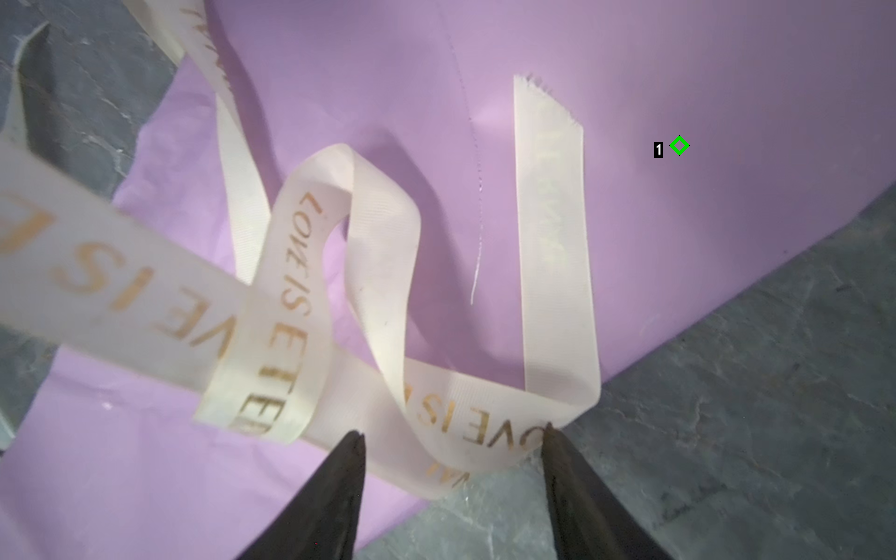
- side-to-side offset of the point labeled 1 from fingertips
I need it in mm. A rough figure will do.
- 82 mm right
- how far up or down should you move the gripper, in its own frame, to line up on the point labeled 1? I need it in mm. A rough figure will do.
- 74 mm up
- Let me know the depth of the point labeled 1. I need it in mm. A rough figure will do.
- 112 mm
